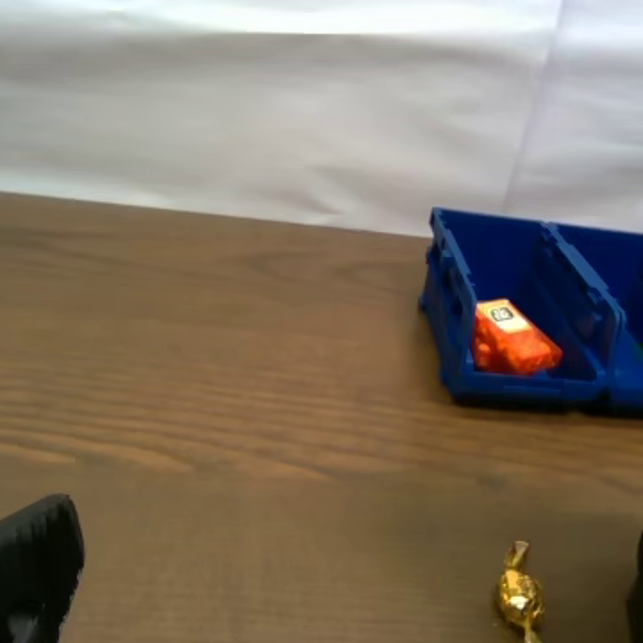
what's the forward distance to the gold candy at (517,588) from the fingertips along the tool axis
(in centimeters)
approx. 11.9cm

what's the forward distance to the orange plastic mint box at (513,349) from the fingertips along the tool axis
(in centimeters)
approx. 27.3cm

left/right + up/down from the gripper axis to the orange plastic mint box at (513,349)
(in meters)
right 0.092m; down 0.114m

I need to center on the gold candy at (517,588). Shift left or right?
right

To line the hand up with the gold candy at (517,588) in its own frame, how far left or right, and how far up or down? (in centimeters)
right 7.1cm; down 15.6cm

